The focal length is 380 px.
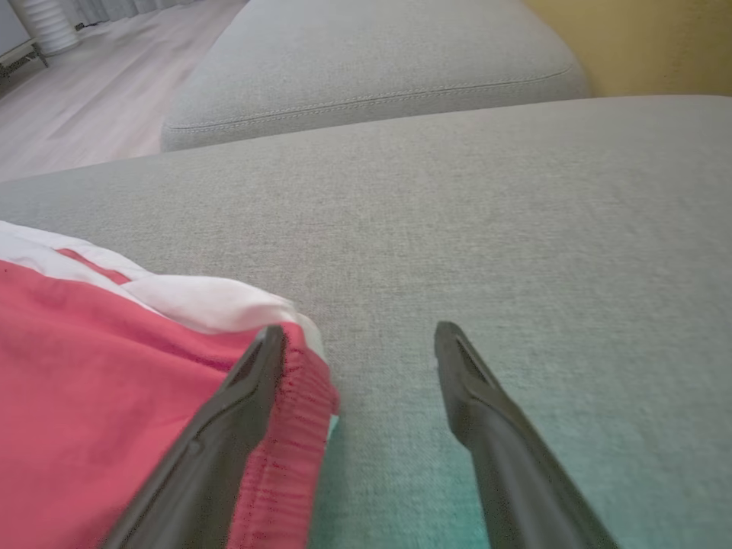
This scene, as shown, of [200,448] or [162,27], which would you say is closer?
[200,448]

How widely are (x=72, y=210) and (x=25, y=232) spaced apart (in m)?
0.047

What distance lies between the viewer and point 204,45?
82.21 inches

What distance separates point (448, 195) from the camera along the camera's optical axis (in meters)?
0.218

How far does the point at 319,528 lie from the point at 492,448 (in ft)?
0.234

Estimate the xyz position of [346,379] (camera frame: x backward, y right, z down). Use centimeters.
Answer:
(-14.2, -0.8, 4.1)

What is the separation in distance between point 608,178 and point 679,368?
12.4 centimetres

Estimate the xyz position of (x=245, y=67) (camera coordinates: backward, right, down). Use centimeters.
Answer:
(-50.5, -15.8, -27.1)

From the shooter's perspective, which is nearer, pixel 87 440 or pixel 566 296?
pixel 87 440

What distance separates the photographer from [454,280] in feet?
0.564

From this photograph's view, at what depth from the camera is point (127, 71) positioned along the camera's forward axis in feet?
6.431

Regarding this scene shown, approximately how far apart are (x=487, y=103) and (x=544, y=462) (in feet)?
1.497

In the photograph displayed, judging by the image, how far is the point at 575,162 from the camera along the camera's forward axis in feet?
0.767

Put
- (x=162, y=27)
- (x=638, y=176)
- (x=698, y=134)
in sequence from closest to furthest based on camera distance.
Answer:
(x=638, y=176)
(x=698, y=134)
(x=162, y=27)

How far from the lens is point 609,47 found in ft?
1.532

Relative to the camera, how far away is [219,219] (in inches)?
8.86

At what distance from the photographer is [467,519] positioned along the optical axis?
0.108 meters
